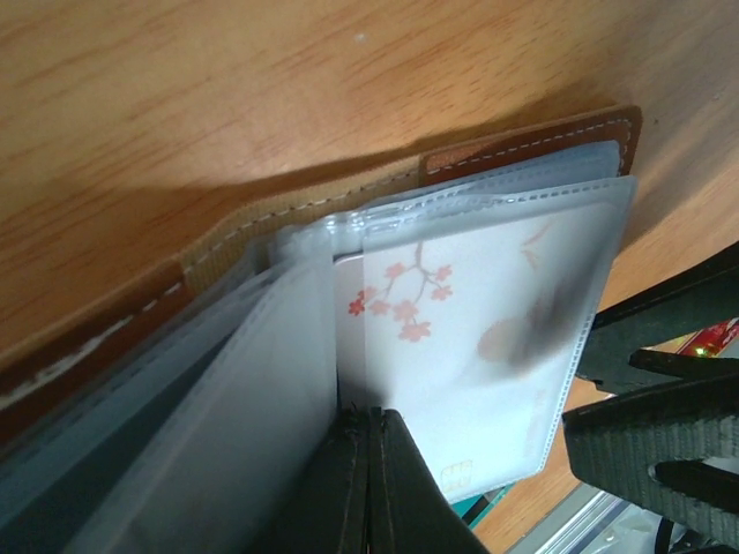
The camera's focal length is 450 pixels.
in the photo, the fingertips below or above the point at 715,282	Below.
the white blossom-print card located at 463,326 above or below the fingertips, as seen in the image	Above.
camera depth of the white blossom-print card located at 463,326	9 cm.
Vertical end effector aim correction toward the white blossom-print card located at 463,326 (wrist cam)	Up.
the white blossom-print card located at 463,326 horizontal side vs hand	Right.
